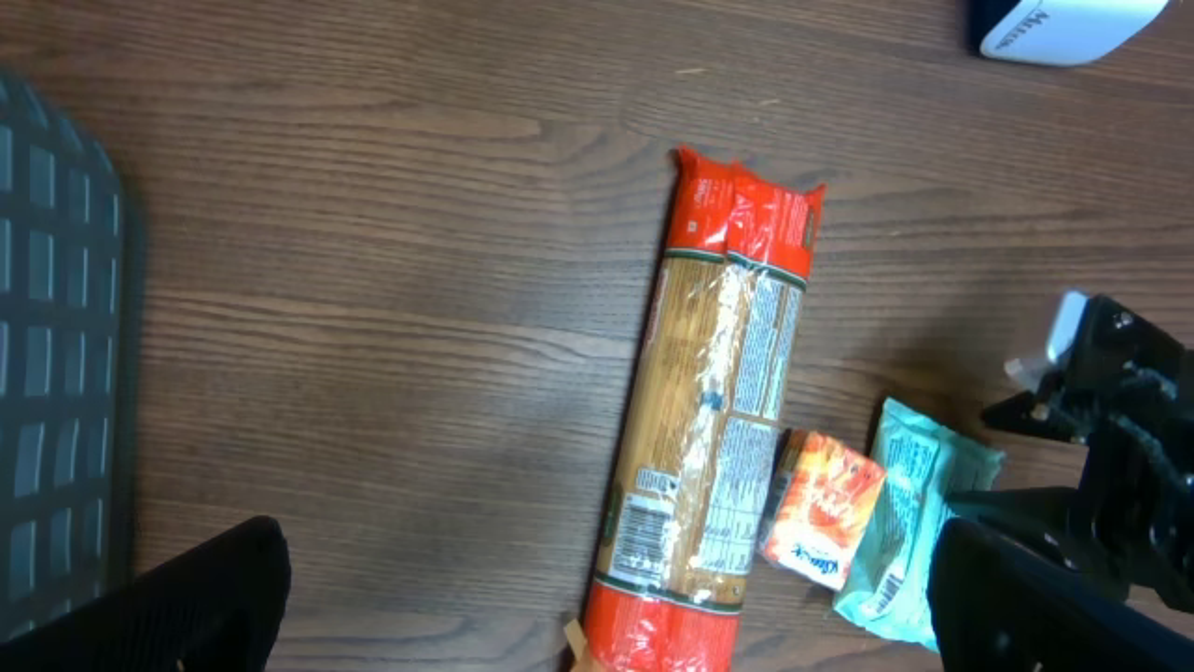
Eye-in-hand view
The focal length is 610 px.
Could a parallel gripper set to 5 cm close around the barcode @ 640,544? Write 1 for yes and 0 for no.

1

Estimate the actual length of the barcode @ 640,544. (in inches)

Around 1.6 in

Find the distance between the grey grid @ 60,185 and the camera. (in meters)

Around 0.251 m

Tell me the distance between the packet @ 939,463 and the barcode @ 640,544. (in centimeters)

Around 18.2 cm

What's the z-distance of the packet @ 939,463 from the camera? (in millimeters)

Around 350 mm

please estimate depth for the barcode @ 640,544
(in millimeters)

Around 316 mm

